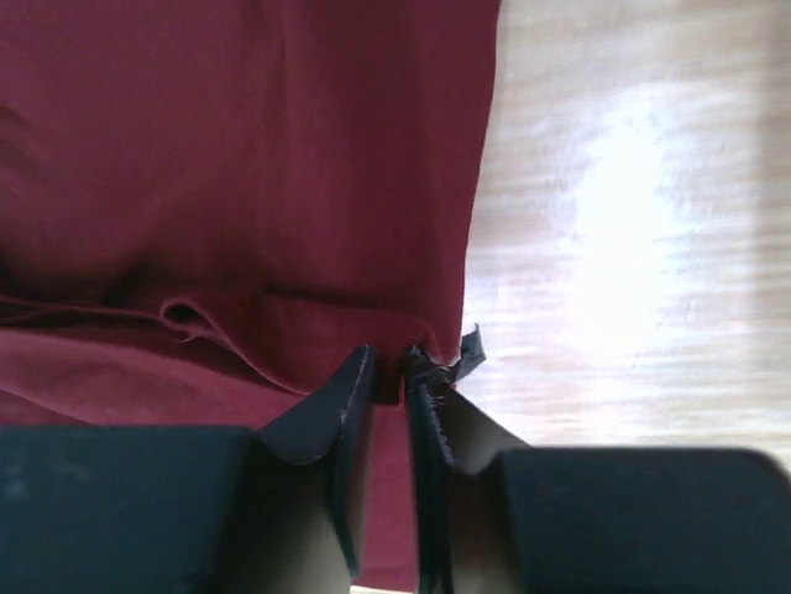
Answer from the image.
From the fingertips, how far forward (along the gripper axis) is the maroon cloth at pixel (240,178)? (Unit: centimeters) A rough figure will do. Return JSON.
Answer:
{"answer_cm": 6}
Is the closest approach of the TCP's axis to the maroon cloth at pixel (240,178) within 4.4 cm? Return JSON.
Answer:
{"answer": false}
